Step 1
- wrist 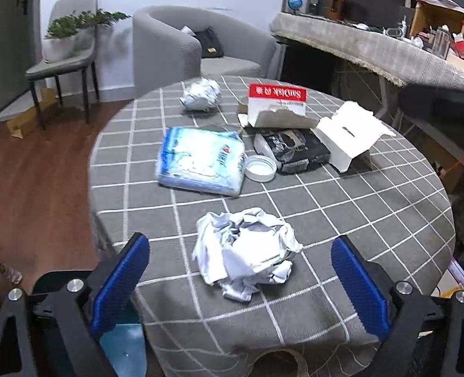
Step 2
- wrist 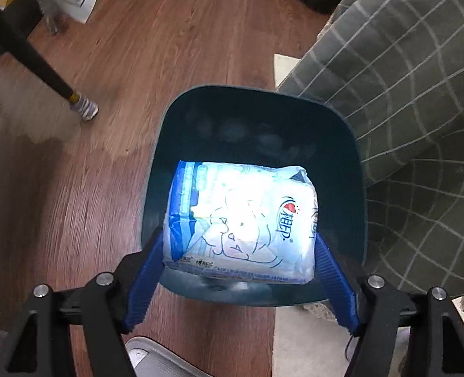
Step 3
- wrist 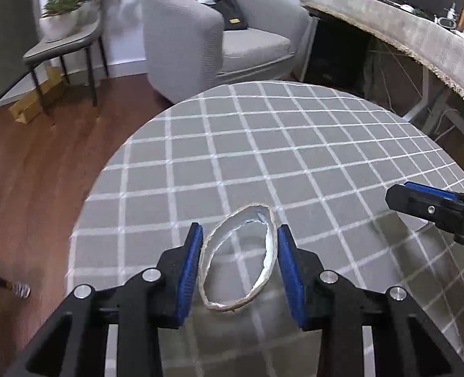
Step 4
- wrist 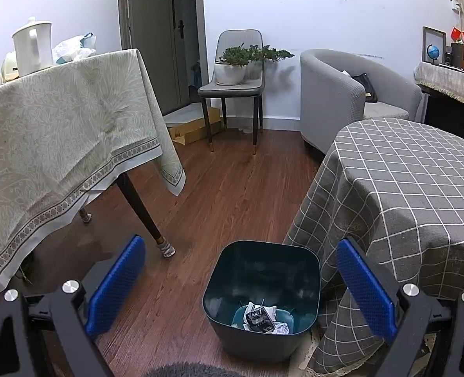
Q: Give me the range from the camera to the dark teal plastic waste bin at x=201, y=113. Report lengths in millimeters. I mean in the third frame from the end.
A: 289
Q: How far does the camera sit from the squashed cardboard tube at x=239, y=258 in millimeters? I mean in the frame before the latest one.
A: 159
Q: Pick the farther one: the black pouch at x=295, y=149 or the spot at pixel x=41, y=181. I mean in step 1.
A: spot at pixel x=41, y=181
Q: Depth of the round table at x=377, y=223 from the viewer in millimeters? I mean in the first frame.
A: 195
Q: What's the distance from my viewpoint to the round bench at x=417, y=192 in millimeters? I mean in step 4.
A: 266
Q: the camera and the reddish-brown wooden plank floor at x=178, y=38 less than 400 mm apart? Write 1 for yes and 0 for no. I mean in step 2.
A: 0
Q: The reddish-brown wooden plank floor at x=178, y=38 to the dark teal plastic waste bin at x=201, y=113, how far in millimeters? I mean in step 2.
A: 538
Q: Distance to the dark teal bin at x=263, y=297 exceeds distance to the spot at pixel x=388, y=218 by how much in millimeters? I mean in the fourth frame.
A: 422
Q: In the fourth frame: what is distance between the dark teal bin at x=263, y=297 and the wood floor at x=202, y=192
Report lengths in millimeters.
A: 699
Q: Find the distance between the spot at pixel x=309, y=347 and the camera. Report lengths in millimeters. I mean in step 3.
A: 121
